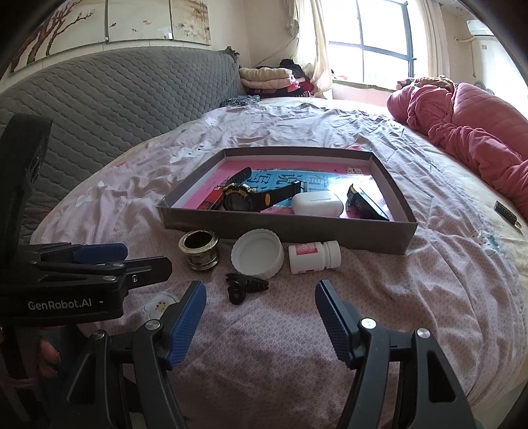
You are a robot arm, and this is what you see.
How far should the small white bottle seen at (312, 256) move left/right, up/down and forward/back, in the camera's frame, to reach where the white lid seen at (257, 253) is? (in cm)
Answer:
4.8 to the left, then 0.1 up, then 1.7 forward
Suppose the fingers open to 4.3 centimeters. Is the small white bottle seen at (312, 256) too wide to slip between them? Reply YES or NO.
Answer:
NO
